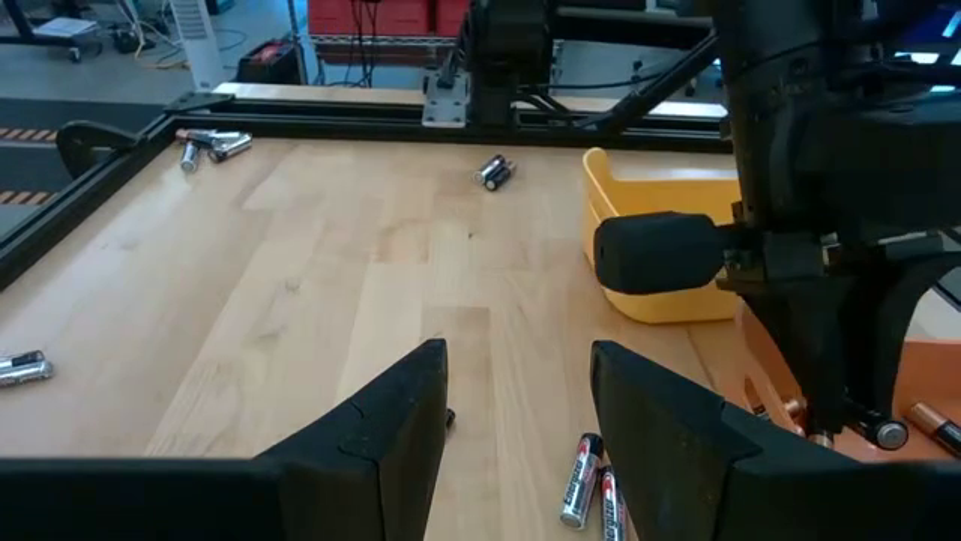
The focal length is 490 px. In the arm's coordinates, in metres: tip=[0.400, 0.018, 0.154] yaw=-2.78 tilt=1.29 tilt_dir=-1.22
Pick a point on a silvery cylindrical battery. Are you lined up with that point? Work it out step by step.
Silvery cylindrical battery: pixel (578, 493)
Spot straight below the gripper: below the image
Gap right in the image ≈ 0.040 m
Gap up in the image ≈ 0.055 m
Image right, in the arm's axes = (cos(yaw), sin(yaw)) = (cos(-2.78), sin(-2.78)) = (-0.935, -0.354)
Image up, in the arm's axes = (-sin(yaw), cos(yaw)) = (0.354, -0.935)
Move = gap right × image right + gap up × image up = 0.040 × (-0.935, -0.354) + 0.055 × (0.354, -0.935) = (-0.018, -0.066) m
Target = tip + move = (0.400, 0.018) + (-0.018, -0.066) = (0.382, -0.048) m
Length of the move = √((-0.018)² + (-0.066)²) = 0.068 m
Lined up (within 0.02 m)? 0.068 ≥ 0.02, so no
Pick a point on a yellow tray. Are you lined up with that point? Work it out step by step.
Yellow tray: pixel (701, 196)
Spot straight below the gripper: below the image
Gap right in the image ≈ 0.186 m
Gap up in the image ≈ 0.317 m
Image right, in the arm's axes = (cos(yaw), sin(yaw)) = (cos(-2.78), sin(-2.78)) = (-0.935, -0.354)
Image up, in the arm's axes = (-sin(yaw), cos(yaw)) = (0.354, -0.935)
Move = gap right × image right + gap up × image up = 0.186 × (-0.935, -0.354) + 0.317 × (0.354, -0.935) = (-0.062, -0.362) m
Target = tip + move = (0.400, 0.018) + (-0.062, -0.362) = (0.338, -0.344) m
Length of the move = √((-0.062)² + (-0.362)²) = 0.367 m
Lined up (within 0.02 m)? 0.367 ≥ 0.02, so no
